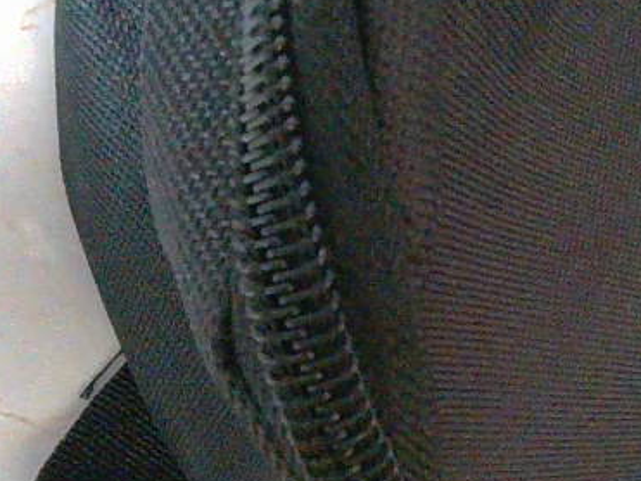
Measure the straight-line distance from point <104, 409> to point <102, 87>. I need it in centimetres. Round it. 5cm or so.
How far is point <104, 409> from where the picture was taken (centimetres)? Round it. Somewhere near 11cm.
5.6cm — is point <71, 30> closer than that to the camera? No.
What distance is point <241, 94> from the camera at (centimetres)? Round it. Estimated at 6cm.
